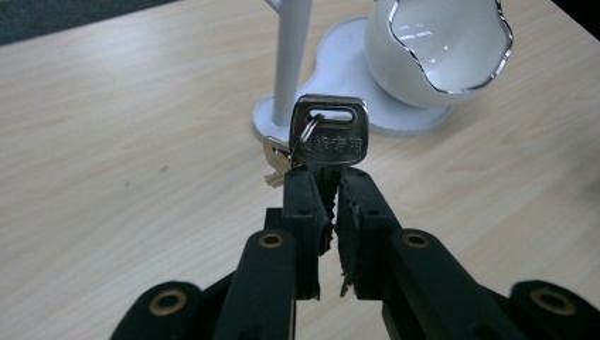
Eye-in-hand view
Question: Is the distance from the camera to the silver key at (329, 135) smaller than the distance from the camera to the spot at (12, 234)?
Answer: yep

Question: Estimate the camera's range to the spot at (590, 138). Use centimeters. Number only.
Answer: 37.3

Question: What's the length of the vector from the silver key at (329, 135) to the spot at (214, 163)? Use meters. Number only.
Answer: 0.200

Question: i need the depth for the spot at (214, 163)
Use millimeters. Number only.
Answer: 293

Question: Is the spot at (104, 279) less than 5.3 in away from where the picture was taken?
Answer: nope

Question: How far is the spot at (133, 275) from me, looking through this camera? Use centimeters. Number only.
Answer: 24.5

